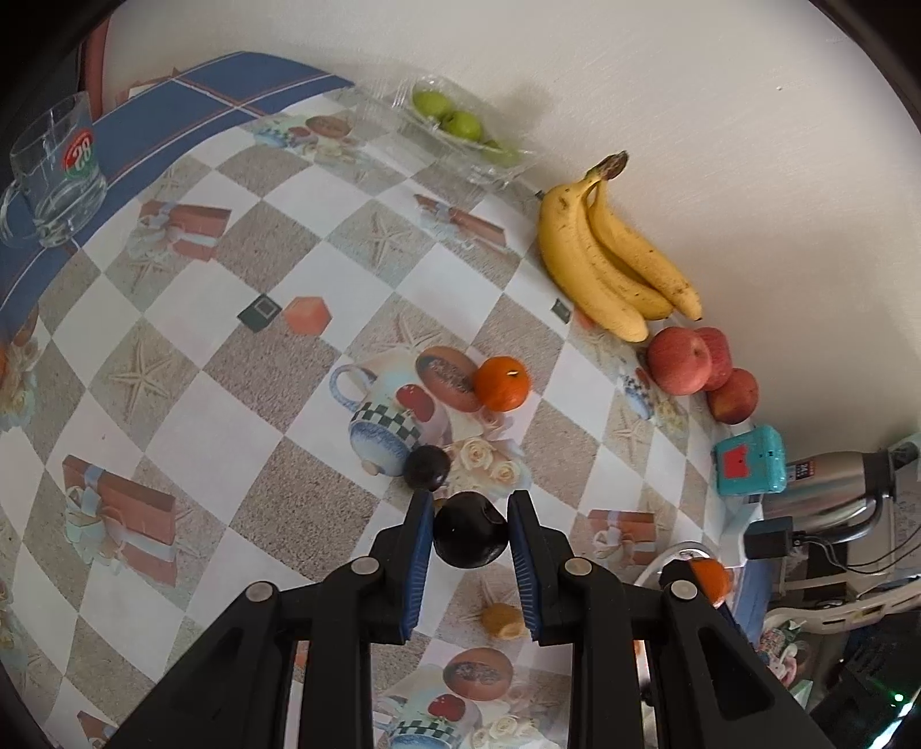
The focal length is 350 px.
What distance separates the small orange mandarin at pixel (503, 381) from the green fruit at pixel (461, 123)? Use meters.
0.291 meters.
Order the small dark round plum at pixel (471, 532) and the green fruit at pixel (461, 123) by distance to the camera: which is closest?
The small dark round plum.
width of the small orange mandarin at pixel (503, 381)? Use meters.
0.035 meters.
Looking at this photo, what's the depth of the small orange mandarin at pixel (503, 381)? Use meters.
0.215 meters.
